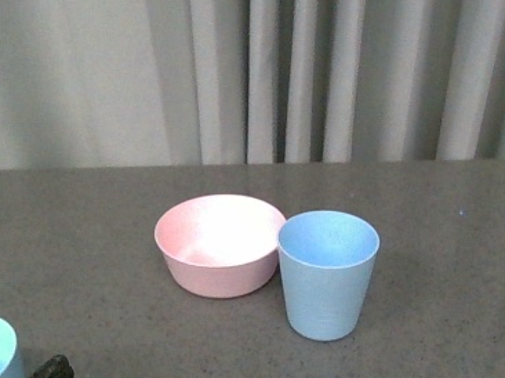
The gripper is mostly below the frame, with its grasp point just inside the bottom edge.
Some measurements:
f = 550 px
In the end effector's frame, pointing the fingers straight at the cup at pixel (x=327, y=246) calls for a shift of 5.3cm to the right and 16.0cm down.
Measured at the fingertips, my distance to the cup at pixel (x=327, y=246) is 36.1cm.
